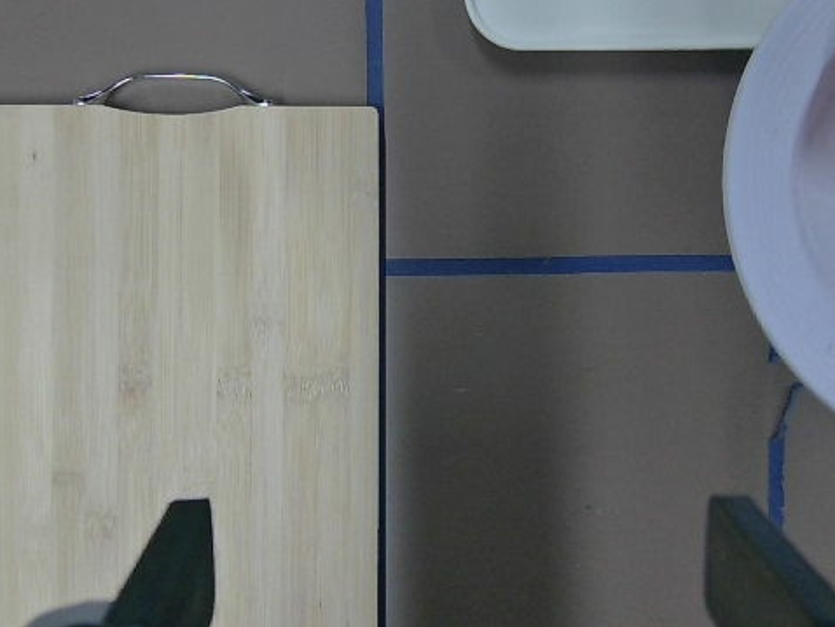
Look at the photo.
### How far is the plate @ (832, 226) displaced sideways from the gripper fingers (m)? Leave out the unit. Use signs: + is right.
0.214

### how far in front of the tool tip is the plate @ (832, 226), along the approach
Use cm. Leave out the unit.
25.6

